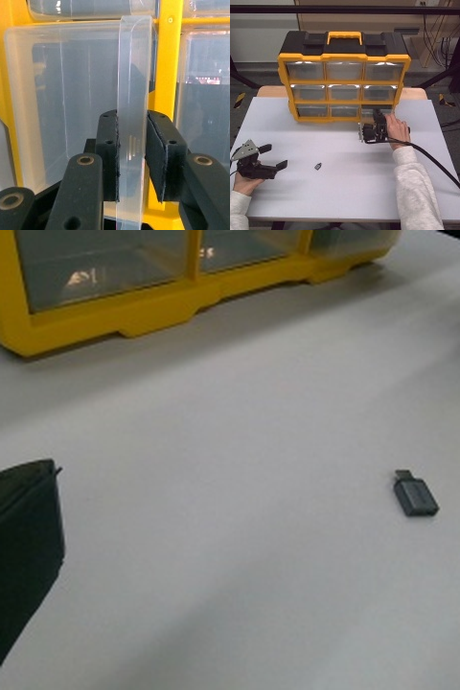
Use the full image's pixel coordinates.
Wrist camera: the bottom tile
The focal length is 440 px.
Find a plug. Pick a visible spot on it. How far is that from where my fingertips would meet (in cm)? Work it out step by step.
Where the fingertips would meet: at (262, 477), depth ≈ 11.4 cm
Plug: at (414, 496), depth ≈ 20.4 cm
Forward = object depth − fingertip depth = 20.4 − 11.4 = 9.0 cm
Right of the fingertips ≈ 7.9 cm
Down from the fingertips ≈ 1.5 cm
Straight-line distance = √(forward² + right² + down²) = √(9.0² + 7.9² + 1.5²) = 12.1 cm
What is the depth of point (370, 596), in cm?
17.0
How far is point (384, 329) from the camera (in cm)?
34.4
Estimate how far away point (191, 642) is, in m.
0.15
